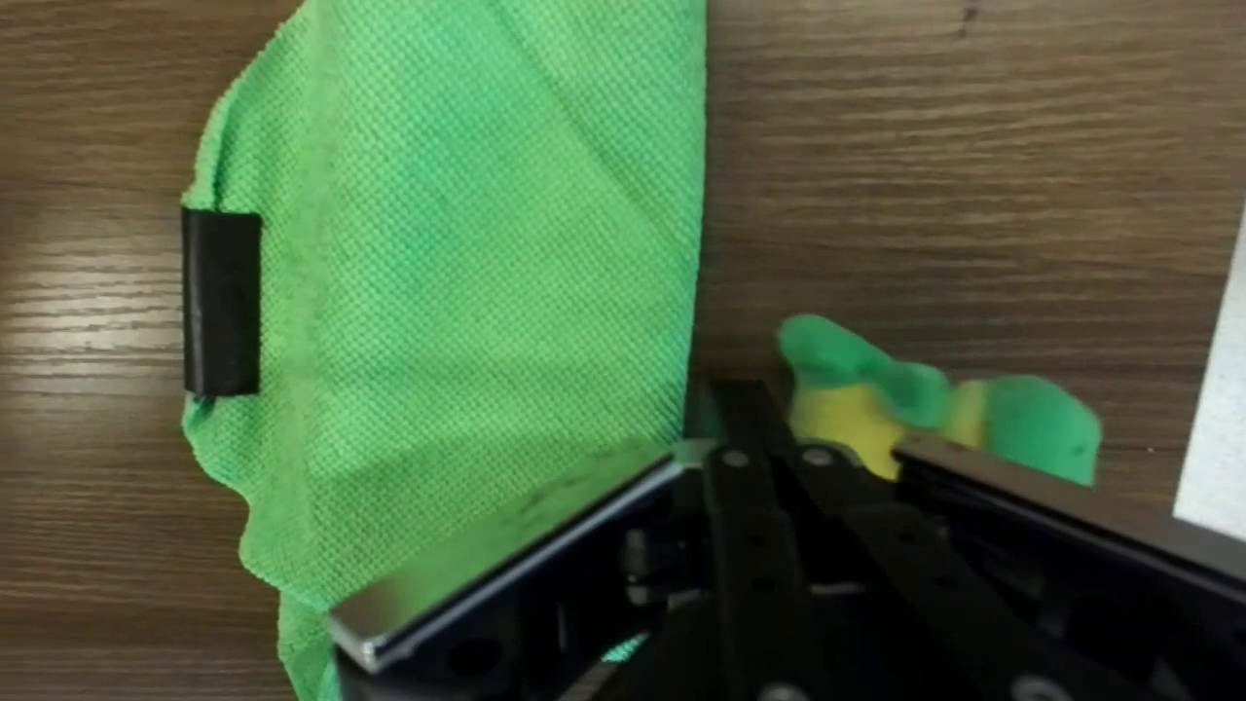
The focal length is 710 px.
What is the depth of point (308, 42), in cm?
16.8
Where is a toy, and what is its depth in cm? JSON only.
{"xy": [921, 394], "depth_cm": 15.3}
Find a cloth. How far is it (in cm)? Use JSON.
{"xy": [467, 272], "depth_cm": 17.1}
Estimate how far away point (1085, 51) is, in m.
0.163
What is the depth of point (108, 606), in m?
0.226
